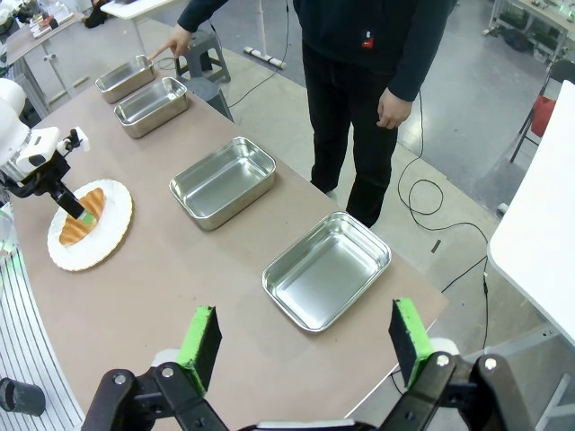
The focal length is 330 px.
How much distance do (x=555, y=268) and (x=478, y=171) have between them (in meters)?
1.432

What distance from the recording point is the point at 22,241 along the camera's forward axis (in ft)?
1.959

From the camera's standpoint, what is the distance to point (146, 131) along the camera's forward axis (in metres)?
0.736

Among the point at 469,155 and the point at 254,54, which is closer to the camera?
the point at 469,155

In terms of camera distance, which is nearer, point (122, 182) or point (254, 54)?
point (122, 182)

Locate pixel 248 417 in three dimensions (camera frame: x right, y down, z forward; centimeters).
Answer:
(-5.8, 28.6, 41.2)

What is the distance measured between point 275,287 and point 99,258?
1.127 feet

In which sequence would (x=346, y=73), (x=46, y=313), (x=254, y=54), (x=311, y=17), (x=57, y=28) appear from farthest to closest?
(x=254, y=54)
(x=57, y=28)
(x=346, y=73)
(x=311, y=17)
(x=46, y=313)

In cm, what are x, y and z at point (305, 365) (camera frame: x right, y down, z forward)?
(2.5, 21.5, 45.2)

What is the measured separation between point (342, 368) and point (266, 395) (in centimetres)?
12.0

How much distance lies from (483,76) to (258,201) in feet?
9.086

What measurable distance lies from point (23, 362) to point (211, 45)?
2245 millimetres

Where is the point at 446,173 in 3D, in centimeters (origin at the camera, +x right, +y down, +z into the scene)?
(92.7, -28.3, 174.3)

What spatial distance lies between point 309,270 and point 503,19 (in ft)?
14.194

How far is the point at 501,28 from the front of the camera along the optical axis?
2.826 meters

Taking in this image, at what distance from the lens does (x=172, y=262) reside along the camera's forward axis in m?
0.555

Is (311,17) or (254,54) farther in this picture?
(254,54)

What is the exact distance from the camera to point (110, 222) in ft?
1.959

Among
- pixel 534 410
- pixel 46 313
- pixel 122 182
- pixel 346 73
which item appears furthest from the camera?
pixel 534 410

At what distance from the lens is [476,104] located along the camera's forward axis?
2.101m

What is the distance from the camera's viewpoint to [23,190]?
431mm

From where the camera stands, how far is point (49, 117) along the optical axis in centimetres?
86.2

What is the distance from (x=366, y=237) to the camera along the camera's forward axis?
0.518 metres
